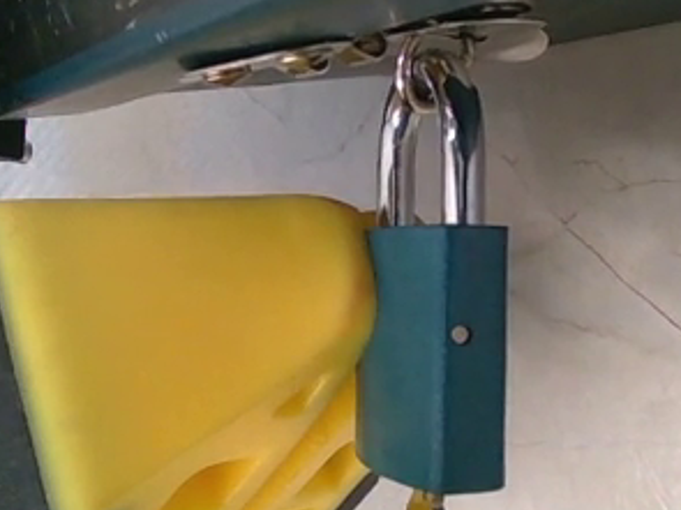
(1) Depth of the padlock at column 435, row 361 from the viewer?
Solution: 3.2 in
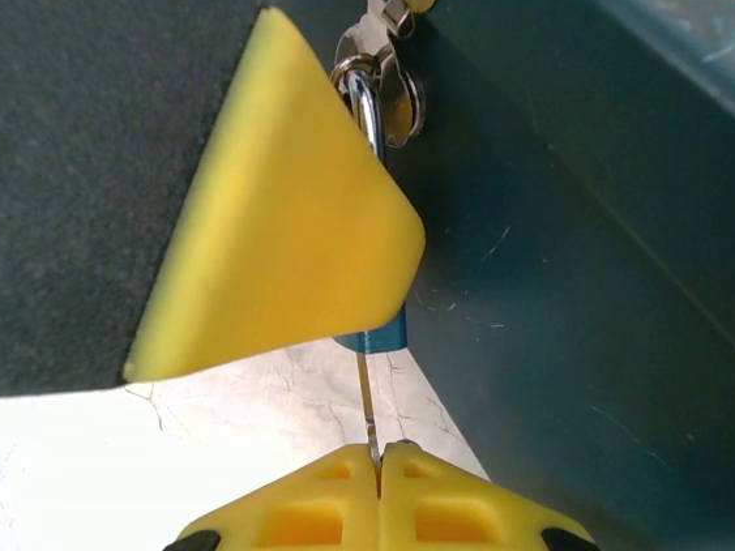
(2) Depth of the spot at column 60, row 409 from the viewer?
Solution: 6.8 in
